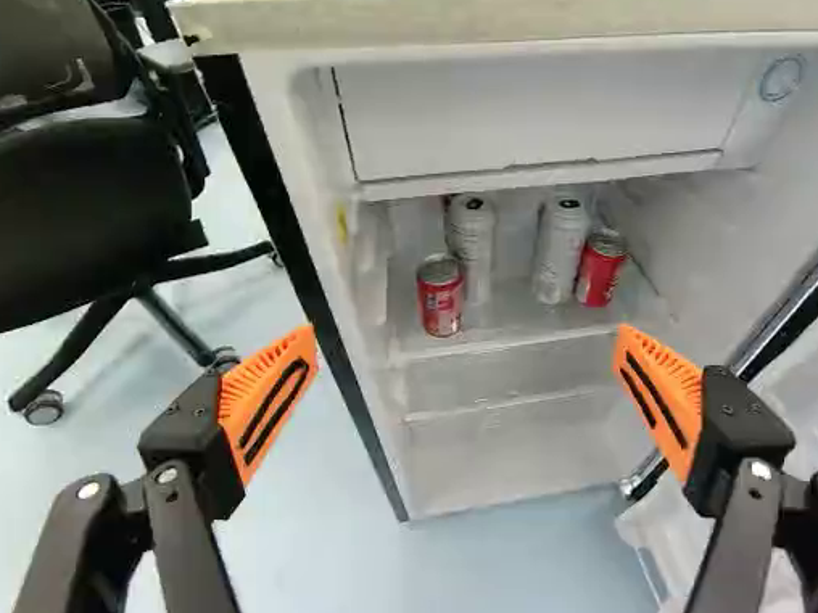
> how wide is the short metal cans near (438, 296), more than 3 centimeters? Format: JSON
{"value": true}
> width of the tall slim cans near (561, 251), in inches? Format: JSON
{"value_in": 2}
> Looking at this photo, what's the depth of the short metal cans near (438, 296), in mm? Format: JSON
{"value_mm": 461}
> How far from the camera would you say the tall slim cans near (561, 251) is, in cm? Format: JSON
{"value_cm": 49}
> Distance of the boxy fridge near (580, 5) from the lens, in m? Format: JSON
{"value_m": 0.18}
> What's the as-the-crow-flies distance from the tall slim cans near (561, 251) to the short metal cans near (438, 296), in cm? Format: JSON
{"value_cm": 17}
